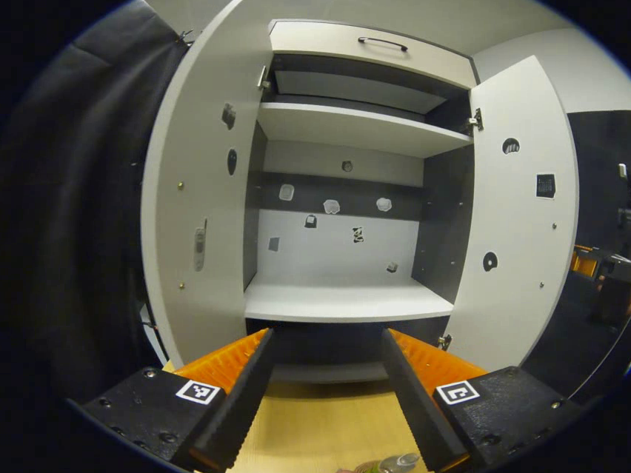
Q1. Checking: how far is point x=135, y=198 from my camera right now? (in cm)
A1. 61.7 cm

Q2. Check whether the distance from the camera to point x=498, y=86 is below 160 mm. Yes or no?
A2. no

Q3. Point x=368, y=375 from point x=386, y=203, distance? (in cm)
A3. 53.2 cm

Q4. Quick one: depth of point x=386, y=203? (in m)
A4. 0.664 m

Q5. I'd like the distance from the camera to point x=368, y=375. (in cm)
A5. 45.5 cm

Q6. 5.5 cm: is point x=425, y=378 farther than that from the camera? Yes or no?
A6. yes

